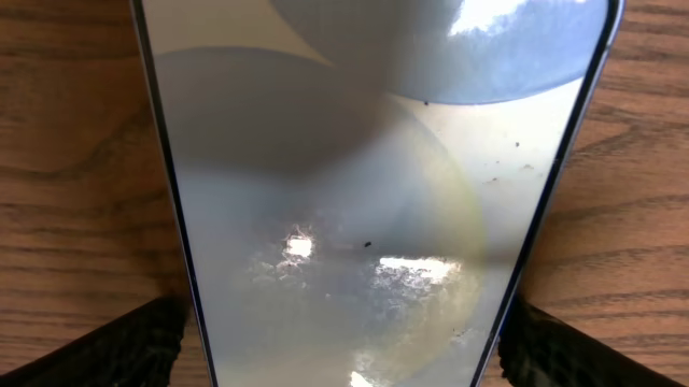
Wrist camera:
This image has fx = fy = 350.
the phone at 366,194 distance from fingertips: 4 centimeters
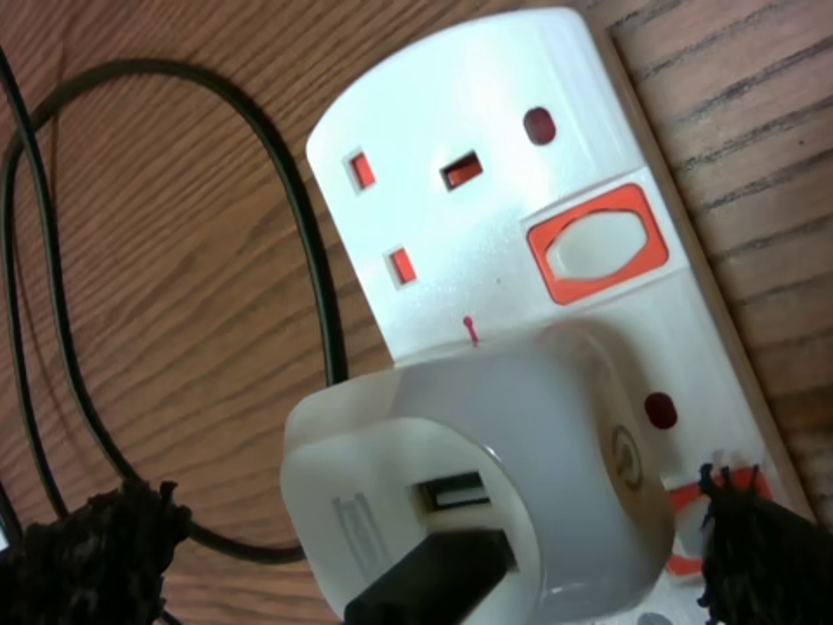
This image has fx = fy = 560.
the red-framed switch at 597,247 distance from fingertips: 5 centimeters
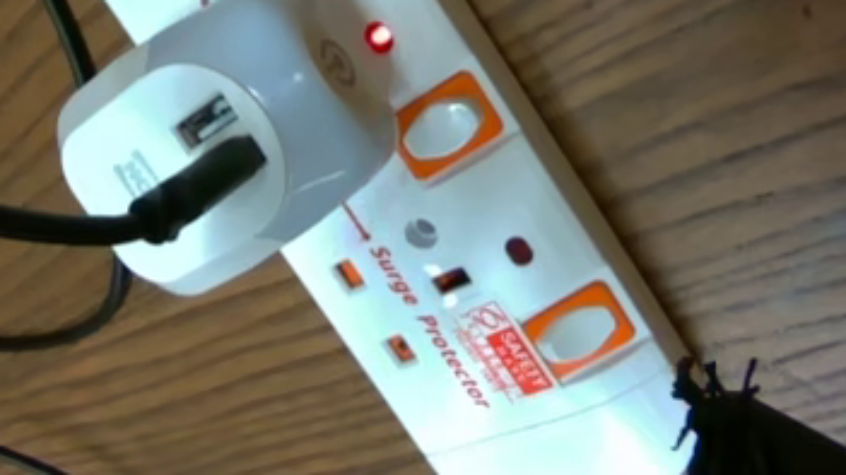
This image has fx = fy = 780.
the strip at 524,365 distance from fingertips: 9 centimeters
